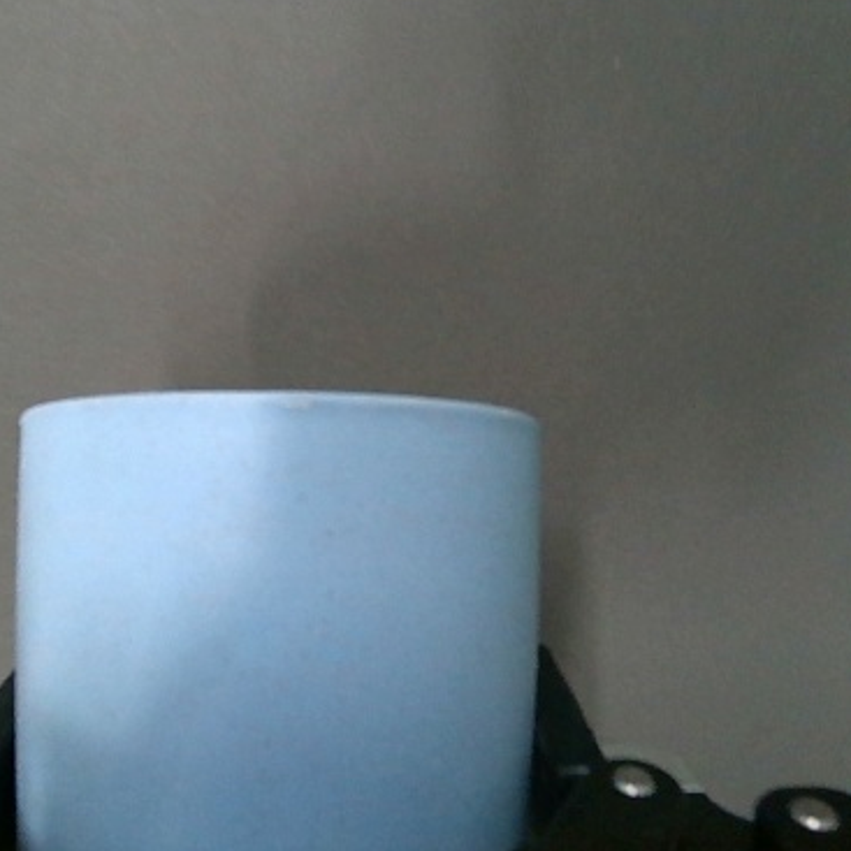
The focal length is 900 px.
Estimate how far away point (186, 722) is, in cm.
9.6
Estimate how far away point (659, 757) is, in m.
0.214
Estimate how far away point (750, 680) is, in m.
0.215
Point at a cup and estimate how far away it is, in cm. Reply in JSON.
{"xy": [277, 585], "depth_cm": 9.5}
